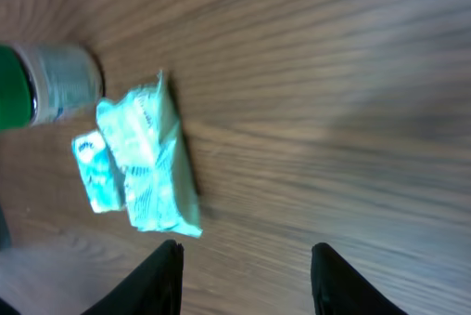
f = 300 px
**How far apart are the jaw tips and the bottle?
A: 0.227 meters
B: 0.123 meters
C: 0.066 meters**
A

